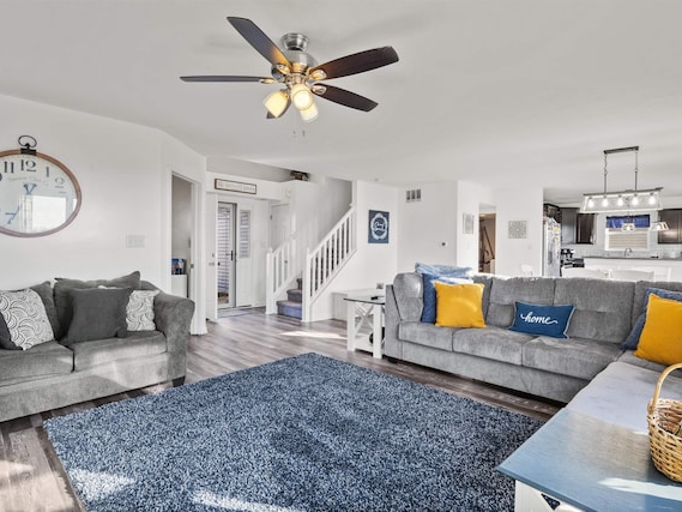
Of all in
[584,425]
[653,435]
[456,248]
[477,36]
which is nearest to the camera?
[653,435]

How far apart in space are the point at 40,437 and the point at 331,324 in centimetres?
404

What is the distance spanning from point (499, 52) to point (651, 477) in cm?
237

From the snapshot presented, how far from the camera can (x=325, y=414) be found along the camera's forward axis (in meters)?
2.76

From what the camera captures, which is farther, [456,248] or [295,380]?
[456,248]

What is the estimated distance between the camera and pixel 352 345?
455 cm

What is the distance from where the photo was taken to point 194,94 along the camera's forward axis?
3267mm

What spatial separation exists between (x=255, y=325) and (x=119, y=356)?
114 inches

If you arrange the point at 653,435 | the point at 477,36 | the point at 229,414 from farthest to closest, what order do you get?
1. the point at 229,414
2. the point at 477,36
3. the point at 653,435

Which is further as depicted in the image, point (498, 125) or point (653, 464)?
point (498, 125)

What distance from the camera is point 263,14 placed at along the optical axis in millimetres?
2152

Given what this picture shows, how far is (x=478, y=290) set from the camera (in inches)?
149

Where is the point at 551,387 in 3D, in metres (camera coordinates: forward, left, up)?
(2.97, -1.59, -1.00)

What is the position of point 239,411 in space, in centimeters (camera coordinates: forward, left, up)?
(278, 71, -109)

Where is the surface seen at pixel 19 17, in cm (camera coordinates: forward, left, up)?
(221, 176, 131)

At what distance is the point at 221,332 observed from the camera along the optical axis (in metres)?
5.38

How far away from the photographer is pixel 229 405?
113 inches

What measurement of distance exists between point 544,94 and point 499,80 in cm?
51

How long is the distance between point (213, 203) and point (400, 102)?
423 centimetres

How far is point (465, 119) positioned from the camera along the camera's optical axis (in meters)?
3.82

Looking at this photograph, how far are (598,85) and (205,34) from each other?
2.81 m

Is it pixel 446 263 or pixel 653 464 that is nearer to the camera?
pixel 653 464

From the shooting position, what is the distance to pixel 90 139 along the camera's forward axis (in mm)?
3840
